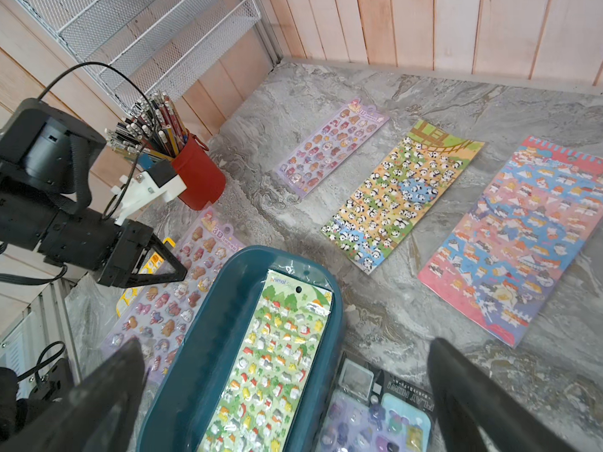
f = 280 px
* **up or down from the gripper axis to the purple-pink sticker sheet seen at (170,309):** down
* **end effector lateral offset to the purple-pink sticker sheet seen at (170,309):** 0.189 metres to the left
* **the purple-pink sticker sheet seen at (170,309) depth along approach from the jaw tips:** 0.265 metres
